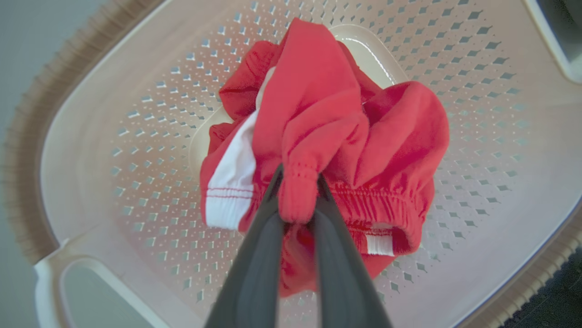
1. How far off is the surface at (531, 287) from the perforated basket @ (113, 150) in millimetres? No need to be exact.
243 millimeters.
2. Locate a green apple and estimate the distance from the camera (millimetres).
I can't tell, because I don't see any green apple.
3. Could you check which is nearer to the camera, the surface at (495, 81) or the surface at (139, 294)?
The surface at (139, 294).
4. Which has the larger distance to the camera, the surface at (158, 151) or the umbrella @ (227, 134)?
I'd need a view that shows the umbrella, and this one doesn't.
